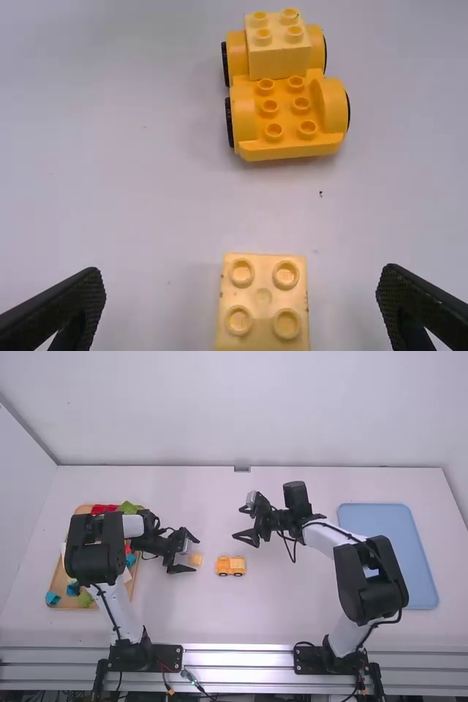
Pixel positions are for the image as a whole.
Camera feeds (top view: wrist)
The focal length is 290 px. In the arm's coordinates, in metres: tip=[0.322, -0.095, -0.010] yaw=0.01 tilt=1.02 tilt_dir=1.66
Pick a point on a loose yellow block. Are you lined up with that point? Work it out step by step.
Loose yellow block: pixel (262, 311)
Where the gripper would land if lowered vertically: (244, 287)
Error right in the picture ≈ 0.006 m
Error up in the picture ≈ -0.008 m
Picture right, in the arm's axes = (cos(yaw), sin(yaw)) = (cos(0.01), sin(0.01)) = (1.000, 0.010)
Picture up, in the arm's axes = (-sin(yaw), cos(yaw)) = (-0.010, 1.000)
Move = error right × picture right + error up × picture up = 0.006 × (1.000, 0.010) + (-0.008) × (-0.010, 1.000) = (0.006, -0.008) m
Goal = tip + move = (0.322, -0.095) + (0.006, -0.008) = (0.328, -0.103) m
Length of the move = √(0.006² + (-0.008)²) = 0.010 m
Lined up (within 0.02 m)? 0.010 < 0.02, so yes
